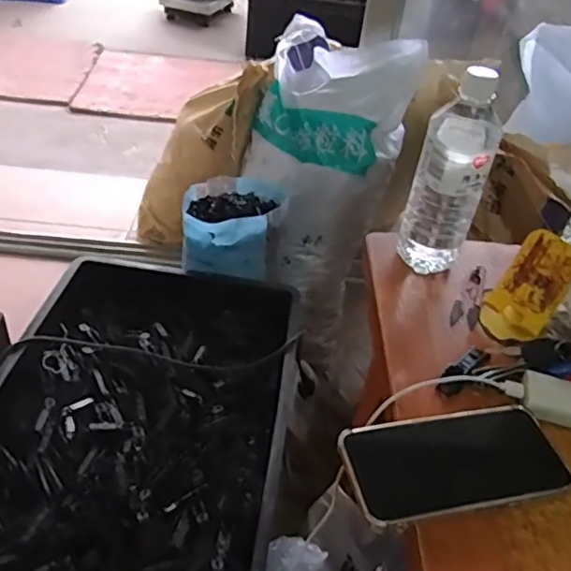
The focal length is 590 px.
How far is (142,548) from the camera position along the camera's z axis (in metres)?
0.724

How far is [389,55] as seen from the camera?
119.5 cm

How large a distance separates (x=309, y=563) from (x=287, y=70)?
0.965 meters

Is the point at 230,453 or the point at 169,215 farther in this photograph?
the point at 169,215

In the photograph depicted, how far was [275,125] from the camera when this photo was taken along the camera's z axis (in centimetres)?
122.2

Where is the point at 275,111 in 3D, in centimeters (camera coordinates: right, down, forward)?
(-2.0, -35.7, 121.6)

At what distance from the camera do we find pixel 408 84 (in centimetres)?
115.4

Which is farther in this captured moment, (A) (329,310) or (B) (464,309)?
(A) (329,310)

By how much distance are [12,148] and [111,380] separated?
155.7 cm

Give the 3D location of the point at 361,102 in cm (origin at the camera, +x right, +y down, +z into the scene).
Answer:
(15.1, -36.1, 116.6)

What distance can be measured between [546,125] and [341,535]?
51.36 inches

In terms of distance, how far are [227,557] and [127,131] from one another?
1884 millimetres

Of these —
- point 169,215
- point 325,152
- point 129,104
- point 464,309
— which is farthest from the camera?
point 129,104

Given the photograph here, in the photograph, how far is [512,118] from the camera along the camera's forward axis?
5.402 ft

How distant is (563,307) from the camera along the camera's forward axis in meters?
0.576

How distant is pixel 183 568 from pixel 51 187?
4.929ft

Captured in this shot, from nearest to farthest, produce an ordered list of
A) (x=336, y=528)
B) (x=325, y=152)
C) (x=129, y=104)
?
(x=336, y=528) → (x=325, y=152) → (x=129, y=104)

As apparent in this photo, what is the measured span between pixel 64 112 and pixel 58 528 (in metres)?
1.994

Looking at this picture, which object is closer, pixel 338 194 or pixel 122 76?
pixel 338 194

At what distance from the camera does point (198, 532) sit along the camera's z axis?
76.2 cm

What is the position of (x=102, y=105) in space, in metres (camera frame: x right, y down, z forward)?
(-0.748, -0.736, 2.415)

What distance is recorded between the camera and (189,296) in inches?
41.95

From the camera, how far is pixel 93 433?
0.831 m
